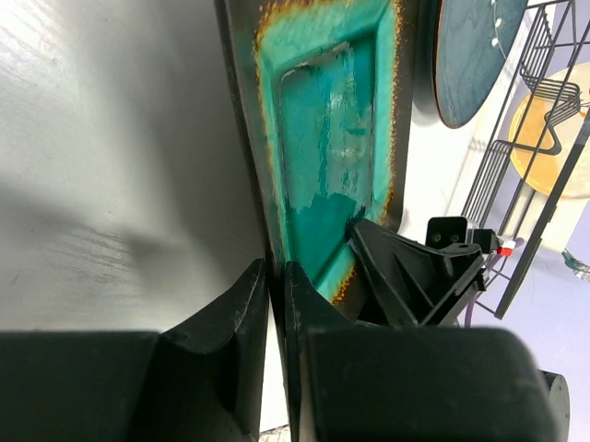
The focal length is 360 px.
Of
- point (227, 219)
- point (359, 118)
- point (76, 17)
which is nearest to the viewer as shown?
point (76, 17)

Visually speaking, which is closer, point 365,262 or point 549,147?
point 365,262

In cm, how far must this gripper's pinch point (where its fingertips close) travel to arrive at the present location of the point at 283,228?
1.6

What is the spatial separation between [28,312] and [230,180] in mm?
96

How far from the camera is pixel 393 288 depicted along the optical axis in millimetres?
226

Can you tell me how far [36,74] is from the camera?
0.334 ft

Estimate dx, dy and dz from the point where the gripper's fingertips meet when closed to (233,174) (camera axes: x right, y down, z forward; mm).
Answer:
(-22, -42, 25)

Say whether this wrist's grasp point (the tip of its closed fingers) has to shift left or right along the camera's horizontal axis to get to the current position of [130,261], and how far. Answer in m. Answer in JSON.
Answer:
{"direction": "left", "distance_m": 0.061}

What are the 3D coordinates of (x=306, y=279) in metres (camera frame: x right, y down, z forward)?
(0.005, 0.017, 0.119)

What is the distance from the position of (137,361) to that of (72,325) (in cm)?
12.4

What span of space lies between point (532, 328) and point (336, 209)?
27.38 inches

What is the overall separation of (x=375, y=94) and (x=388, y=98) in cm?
2.2

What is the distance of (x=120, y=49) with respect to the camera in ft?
0.380

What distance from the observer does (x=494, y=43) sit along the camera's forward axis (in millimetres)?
347

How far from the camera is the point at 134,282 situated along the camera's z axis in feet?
0.501

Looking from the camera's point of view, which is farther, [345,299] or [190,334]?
[345,299]

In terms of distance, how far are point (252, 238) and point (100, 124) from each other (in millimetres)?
102

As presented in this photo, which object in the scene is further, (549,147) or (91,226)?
(549,147)

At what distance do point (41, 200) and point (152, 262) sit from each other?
2.08 inches

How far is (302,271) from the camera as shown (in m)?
0.129

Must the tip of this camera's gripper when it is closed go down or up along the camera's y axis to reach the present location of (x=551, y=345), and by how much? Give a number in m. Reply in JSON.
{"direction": "down", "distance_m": 0.210}

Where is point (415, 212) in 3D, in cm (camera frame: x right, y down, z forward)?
(14.0, -1.7, 40.4)

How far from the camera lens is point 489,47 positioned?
1.125ft

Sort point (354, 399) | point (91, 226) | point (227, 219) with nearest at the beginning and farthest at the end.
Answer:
point (354, 399)
point (91, 226)
point (227, 219)

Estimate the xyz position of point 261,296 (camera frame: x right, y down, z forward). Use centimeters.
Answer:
(-1.0, 2.3, 11.8)

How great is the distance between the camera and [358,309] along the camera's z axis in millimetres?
254

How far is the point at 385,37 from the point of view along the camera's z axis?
0.207 m
